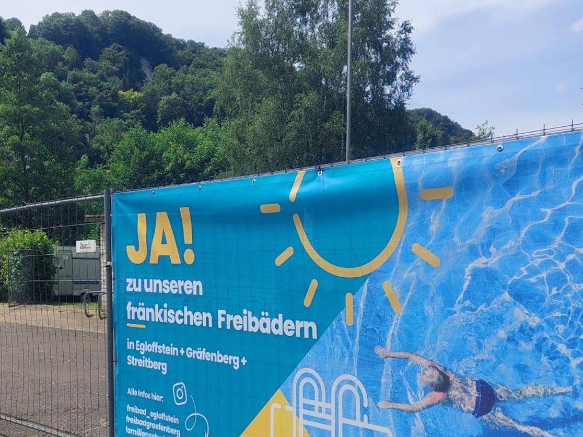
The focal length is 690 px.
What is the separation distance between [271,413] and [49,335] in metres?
3.41

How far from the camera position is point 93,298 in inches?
219

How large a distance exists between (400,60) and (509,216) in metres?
37.5

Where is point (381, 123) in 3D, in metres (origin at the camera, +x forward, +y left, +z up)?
(38.34, -4.74, 5.09)

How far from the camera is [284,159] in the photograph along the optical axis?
3794cm

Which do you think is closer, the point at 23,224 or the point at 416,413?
the point at 416,413

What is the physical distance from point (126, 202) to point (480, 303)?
9.50 ft

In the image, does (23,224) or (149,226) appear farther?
(23,224)

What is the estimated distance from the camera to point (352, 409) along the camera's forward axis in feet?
11.8

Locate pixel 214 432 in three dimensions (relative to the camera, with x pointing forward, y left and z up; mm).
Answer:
(4374, 495, -1376)

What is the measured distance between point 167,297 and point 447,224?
2192 mm

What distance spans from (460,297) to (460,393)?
439mm

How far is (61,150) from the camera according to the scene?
175 ft

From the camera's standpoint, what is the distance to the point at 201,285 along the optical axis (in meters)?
4.47

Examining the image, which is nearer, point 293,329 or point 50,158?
point 293,329

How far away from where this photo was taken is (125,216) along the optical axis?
5.11m

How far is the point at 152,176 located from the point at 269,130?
29.8 meters

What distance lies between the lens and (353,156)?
38.1 metres

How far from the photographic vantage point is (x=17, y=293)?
21.4 ft

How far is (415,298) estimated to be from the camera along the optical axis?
3.36 m

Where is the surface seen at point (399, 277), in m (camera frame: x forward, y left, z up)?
(3.43, -0.52, -0.29)

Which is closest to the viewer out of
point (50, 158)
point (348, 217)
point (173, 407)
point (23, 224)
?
point (348, 217)

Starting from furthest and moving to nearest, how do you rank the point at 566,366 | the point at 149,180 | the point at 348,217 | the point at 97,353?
the point at 149,180, the point at 97,353, the point at 348,217, the point at 566,366
